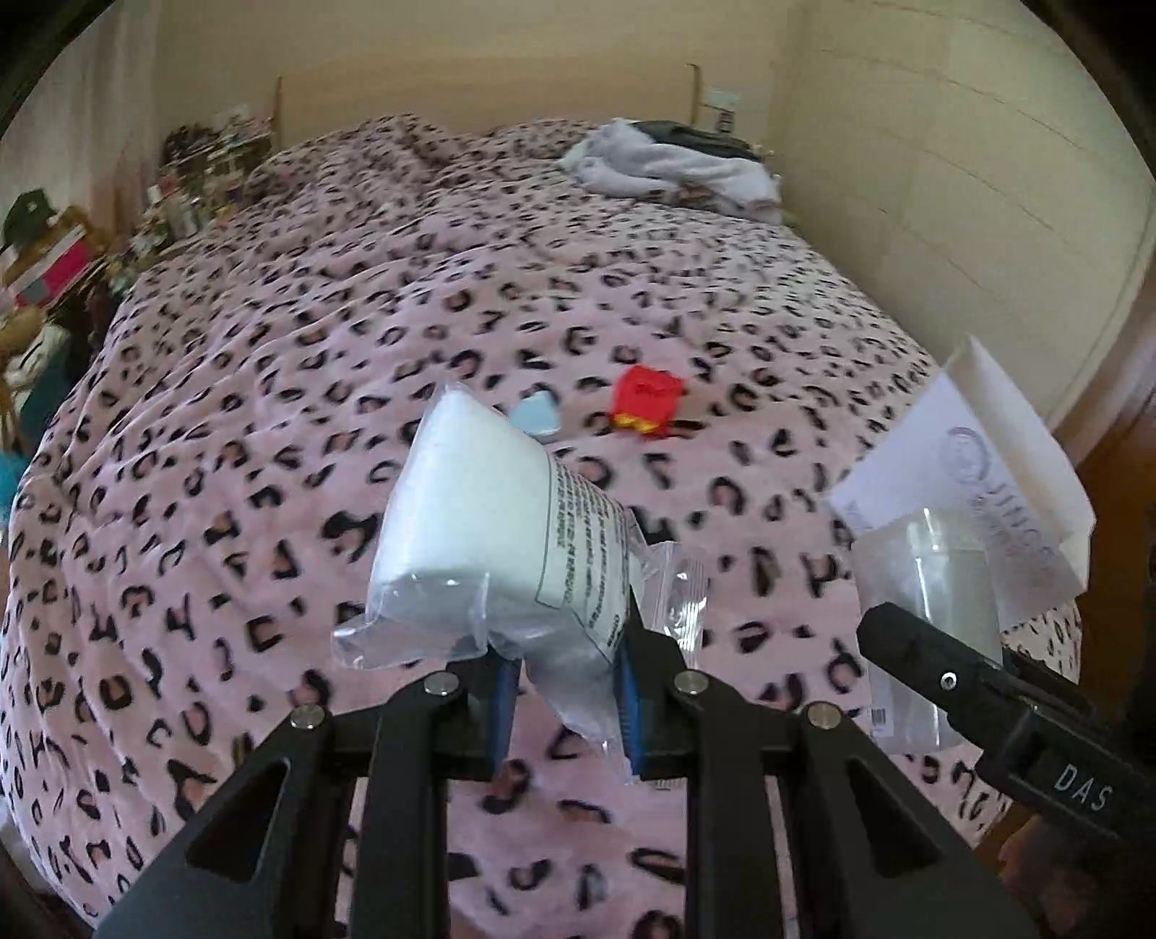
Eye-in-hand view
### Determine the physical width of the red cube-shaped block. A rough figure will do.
Around 5 centimetres, I'd say.

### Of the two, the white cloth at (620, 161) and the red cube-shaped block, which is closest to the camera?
The red cube-shaped block is in front.

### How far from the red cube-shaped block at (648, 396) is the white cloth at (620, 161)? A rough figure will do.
81 centimetres or so.

